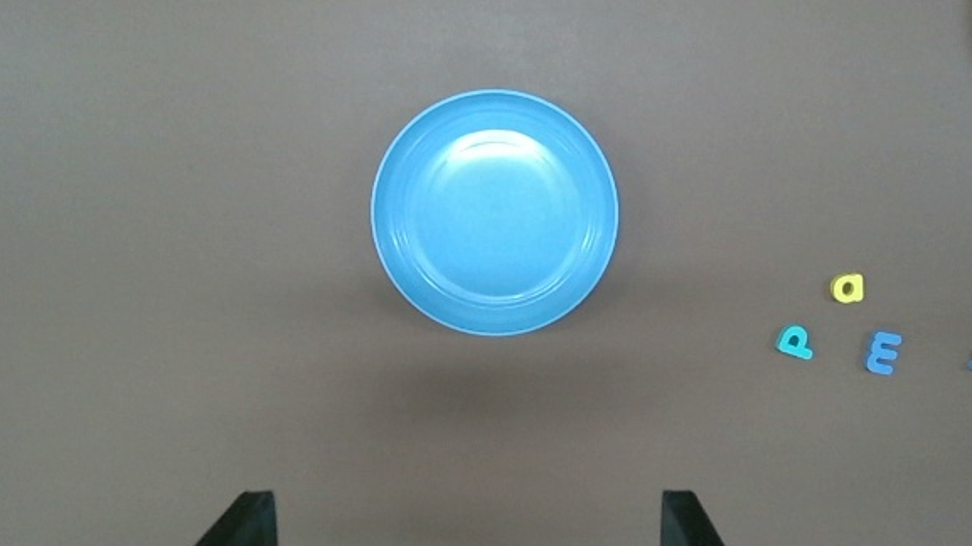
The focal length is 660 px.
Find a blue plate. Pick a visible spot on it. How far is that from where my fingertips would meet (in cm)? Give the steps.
Where the fingertips would meet: pixel (471, 505), depth ≈ 16.4 cm
Blue plate: pixel (494, 192), depth ≈ 54.1 cm
Forward = object depth - fingertip depth = 54.1 - 16.4 = 37.7 cm
Right of the fingertips ≈ -0.4 cm
Down from the fingertips ≈ -11.6 cm
Distance = sqrt(forward^2 + right^2 + down^2) = sqrt(37.7^2 + (-0.4)^2 + (-11.6)^2) = 39.4 cm
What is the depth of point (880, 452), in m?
0.581
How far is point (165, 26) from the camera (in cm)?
52.3
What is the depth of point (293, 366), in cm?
56.7
